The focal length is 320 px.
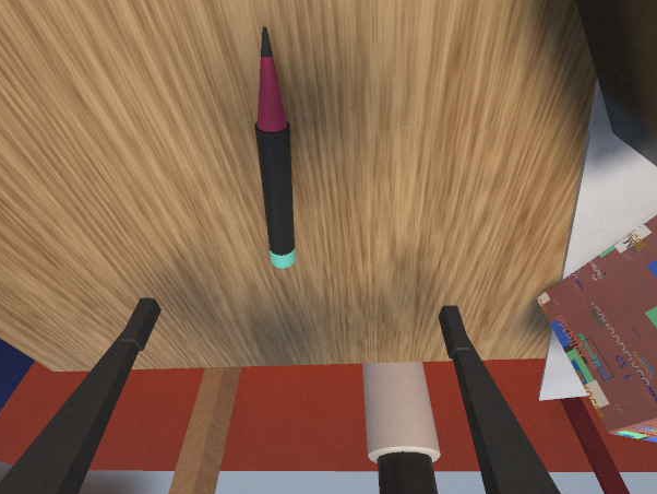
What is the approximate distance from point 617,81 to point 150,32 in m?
0.150

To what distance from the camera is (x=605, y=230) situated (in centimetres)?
16.1

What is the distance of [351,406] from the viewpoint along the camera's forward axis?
230.0 cm

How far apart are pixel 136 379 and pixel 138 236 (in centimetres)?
233.5

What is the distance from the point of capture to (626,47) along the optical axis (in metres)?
0.086

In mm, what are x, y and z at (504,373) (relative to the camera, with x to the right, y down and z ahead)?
(1015, 726, 1881)

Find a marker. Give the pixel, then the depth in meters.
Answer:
(275,161), 0.125 meters

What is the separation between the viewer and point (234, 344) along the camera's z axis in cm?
25.6

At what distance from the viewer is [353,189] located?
0.490ft

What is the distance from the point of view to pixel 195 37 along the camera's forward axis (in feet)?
0.351

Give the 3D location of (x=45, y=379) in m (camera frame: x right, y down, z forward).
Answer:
(-1.818, 0.850, 2.075)

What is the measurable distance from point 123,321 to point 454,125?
0.247m

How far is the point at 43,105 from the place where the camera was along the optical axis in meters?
0.124

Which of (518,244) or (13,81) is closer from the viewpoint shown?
(13,81)

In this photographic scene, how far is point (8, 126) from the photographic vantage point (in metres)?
0.130

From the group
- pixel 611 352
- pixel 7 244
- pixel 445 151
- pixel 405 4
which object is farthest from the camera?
pixel 7 244

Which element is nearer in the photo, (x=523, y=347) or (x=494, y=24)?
(x=494, y=24)

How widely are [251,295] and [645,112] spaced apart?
0.196 metres
